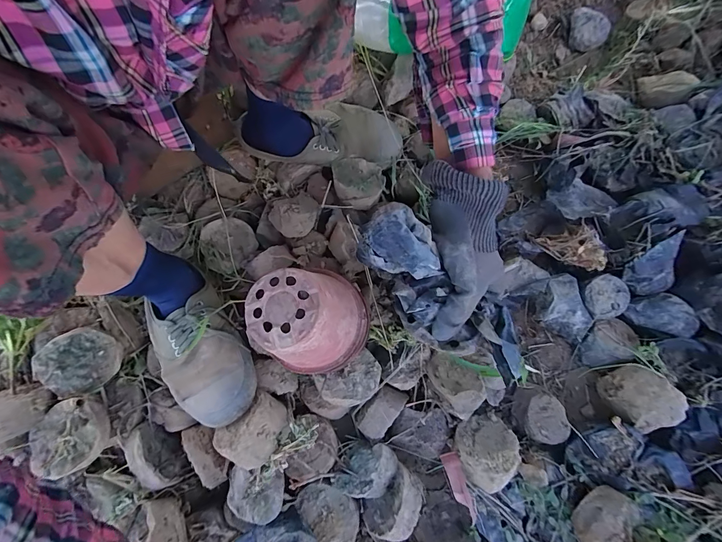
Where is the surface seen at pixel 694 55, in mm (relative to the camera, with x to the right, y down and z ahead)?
(531, -343, 550)

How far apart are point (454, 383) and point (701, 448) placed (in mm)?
290

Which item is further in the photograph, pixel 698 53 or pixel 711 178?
pixel 698 53

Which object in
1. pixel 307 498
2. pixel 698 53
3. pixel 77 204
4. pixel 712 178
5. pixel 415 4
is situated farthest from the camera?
pixel 698 53

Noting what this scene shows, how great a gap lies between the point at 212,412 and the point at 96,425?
12.7 cm

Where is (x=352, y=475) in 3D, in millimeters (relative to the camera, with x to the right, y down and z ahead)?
(-9, 232, 392)

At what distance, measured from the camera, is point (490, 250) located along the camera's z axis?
29.5 cm

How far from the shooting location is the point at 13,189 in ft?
0.51

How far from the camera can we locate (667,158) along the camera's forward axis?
0.47m

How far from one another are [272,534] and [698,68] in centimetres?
88.2

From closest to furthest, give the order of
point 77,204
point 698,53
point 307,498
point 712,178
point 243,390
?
point 77,204, point 243,390, point 307,498, point 712,178, point 698,53

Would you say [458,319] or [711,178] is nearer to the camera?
[458,319]

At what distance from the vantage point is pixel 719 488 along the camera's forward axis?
1.212 ft

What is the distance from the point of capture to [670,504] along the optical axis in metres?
0.38

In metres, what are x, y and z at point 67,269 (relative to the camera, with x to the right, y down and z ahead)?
(-0.166, -0.001, 0.196)

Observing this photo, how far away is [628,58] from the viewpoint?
1.883 ft

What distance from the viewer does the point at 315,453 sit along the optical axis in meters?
0.41

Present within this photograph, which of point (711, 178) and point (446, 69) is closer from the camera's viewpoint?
point (446, 69)

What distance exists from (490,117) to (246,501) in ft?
1.47

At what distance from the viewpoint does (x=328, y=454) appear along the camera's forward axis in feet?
1.33

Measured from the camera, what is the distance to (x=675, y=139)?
48.0cm

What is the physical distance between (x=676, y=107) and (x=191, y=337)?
745mm

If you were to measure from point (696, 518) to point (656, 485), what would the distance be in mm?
44
